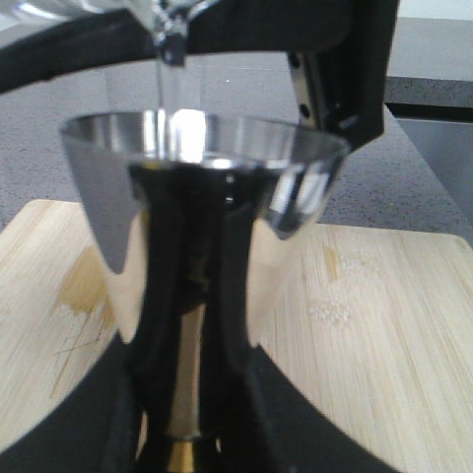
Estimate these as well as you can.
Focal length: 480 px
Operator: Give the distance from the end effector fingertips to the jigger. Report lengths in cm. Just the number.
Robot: 6.8
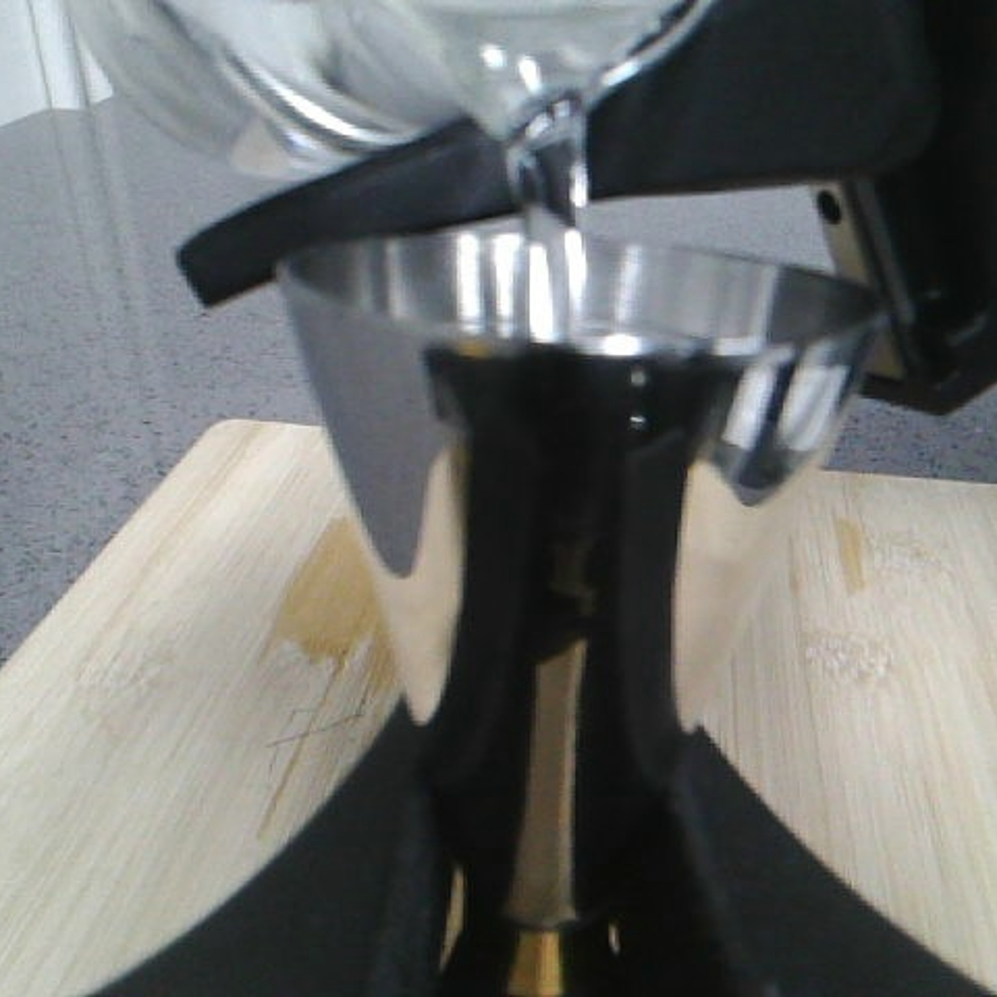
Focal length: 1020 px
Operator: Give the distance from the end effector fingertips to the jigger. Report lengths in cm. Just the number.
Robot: 6.3
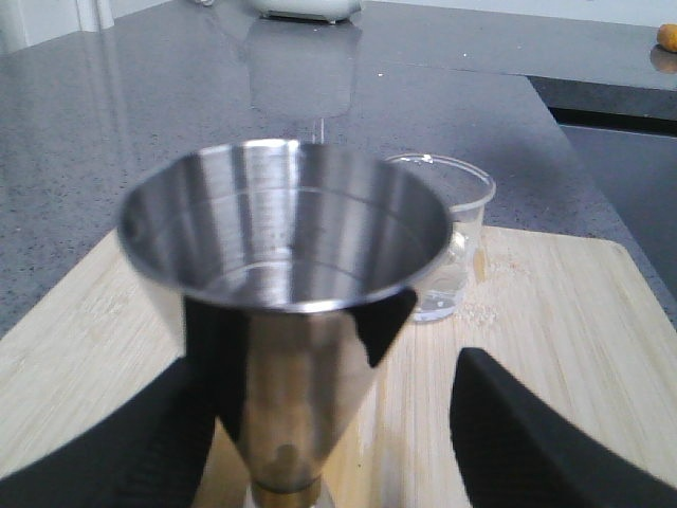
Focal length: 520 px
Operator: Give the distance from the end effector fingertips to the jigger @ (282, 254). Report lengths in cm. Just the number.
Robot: 3.5
